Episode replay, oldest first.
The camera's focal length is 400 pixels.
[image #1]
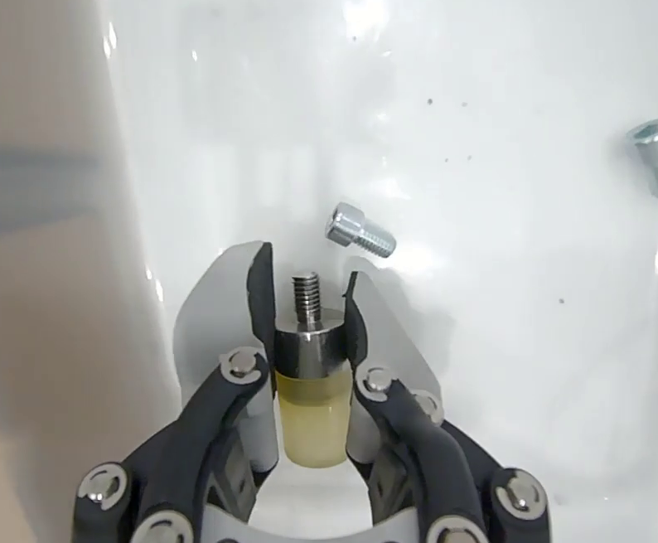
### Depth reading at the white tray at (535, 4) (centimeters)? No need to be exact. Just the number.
11

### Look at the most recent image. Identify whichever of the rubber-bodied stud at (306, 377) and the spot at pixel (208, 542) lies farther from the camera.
rubber-bodied stud at (306, 377)

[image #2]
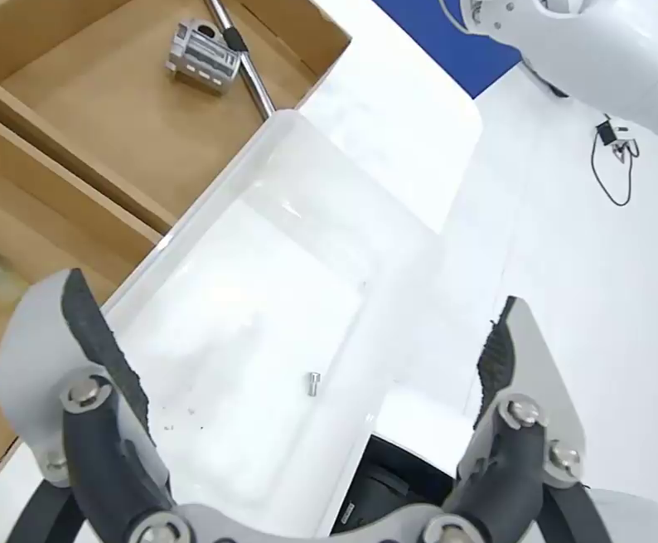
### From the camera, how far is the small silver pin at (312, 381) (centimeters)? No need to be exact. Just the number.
38

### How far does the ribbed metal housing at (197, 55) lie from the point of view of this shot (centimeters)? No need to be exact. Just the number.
38

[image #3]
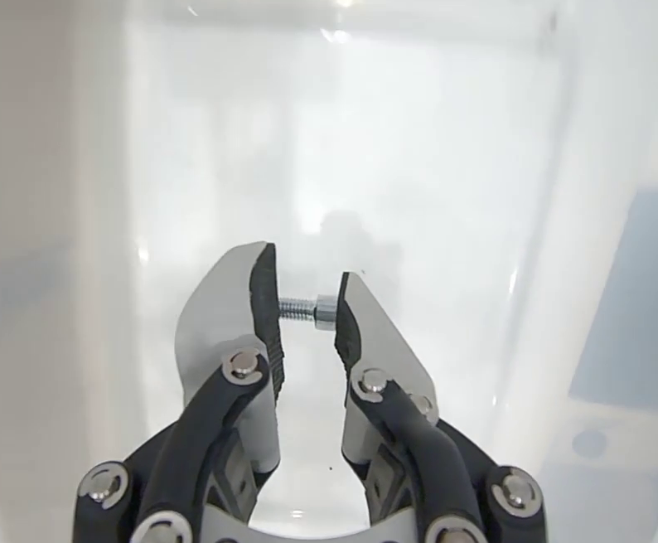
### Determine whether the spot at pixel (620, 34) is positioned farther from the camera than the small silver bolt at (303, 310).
Yes.

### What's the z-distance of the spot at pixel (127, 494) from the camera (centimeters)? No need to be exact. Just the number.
7

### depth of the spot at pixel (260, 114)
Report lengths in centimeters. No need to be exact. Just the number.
16

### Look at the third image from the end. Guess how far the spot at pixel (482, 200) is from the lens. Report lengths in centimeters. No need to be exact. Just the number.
13

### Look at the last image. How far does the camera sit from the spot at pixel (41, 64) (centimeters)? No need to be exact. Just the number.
13

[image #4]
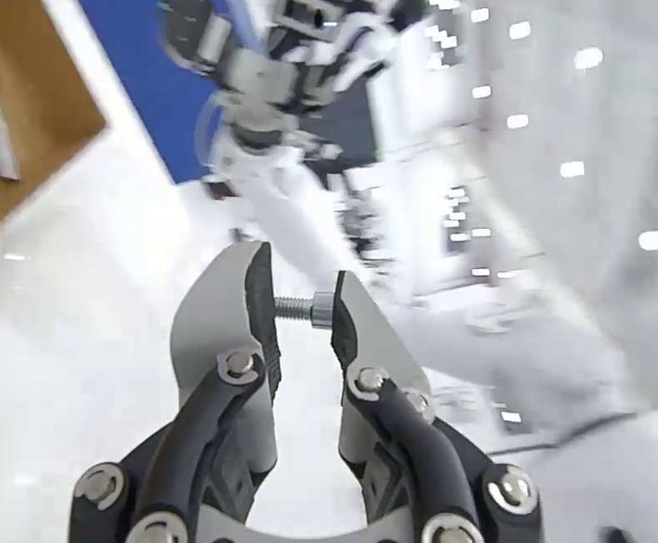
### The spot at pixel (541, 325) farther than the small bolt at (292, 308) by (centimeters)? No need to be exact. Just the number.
40

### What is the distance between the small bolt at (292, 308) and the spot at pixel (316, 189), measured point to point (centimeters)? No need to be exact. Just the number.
42

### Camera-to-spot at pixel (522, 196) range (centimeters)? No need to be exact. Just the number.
685

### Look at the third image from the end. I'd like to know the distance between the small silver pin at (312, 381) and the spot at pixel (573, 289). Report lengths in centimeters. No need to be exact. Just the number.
177

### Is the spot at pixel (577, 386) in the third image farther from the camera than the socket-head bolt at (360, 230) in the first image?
Yes.

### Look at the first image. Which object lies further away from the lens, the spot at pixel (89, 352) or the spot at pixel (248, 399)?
spot at pixel (89, 352)

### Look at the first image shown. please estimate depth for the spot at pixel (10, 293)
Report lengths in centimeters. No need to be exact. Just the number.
9

